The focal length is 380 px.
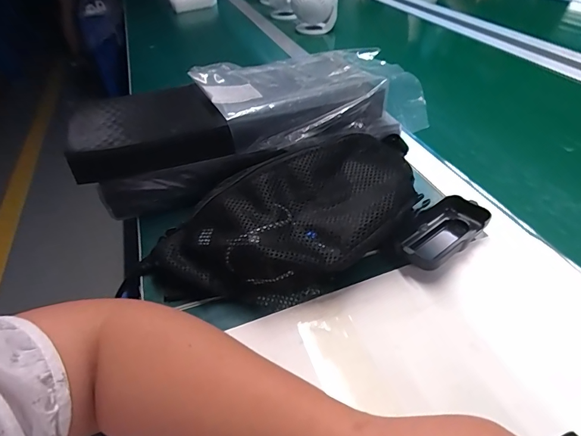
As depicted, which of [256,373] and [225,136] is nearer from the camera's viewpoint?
[256,373]

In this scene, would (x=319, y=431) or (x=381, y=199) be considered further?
(x=381, y=199)

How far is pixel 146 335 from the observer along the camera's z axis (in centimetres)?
24.0

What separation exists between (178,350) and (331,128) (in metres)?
0.302

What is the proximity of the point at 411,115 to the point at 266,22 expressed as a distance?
2.516 feet

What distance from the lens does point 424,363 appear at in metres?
0.291

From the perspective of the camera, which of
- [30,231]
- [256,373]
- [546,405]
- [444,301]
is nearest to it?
[256,373]

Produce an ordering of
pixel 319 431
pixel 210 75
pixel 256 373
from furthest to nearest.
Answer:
pixel 210 75 > pixel 256 373 > pixel 319 431

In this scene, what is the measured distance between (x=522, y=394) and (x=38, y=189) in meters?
1.693

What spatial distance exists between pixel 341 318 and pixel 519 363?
142mm

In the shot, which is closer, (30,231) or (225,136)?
(225,136)

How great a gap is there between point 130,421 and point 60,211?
1517 millimetres

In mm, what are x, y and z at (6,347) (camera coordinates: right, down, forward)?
(-151, 69, 200)

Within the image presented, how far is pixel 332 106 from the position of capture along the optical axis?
1.414 feet

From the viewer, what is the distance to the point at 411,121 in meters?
0.475

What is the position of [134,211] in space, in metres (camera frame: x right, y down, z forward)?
(-0.174, -0.008, 0.419)

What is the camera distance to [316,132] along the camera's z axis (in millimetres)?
436

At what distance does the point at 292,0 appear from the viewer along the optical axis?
0.892 metres

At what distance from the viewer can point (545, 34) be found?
4.842 ft

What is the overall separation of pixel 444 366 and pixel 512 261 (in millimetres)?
154

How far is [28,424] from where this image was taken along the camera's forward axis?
195 mm

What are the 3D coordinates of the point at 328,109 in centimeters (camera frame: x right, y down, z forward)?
(4.4, -12.4, 43.1)

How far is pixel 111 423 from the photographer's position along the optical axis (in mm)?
236
